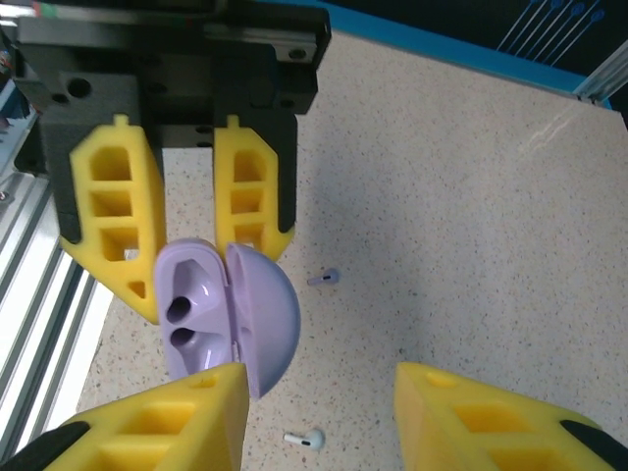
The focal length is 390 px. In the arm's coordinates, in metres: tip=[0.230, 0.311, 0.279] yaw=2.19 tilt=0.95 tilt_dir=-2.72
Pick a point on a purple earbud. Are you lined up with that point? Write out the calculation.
Purple earbud: at (327, 278)
Spot straight below the gripper: (239, 416)
Error right in the picture ≈ 0.077 m
Error up in the picture ≈ 0.128 m
Picture right, in the arm's axes = (cos(yaw), sin(yaw)) = (cos(2.19), sin(2.19)) = (-0.580, 0.814)
Picture up, in the arm's axes = (-sin(yaw), cos(yaw)) = (-0.814, -0.580)
Move = error right × picture right + error up × picture up = 0.077 × (-0.580, 0.814) + 0.128 × (-0.814, -0.580) = (-0.149, -0.012) m
New position = tip + move = (0.230, 0.311) + (-0.149, -0.012) = (0.081, 0.299) m
Length of the move = √((-0.149)² + (-0.012)²) = 0.149 m
Lined up (within 0.02 m)? 0.149 ≥ 0.02, so no
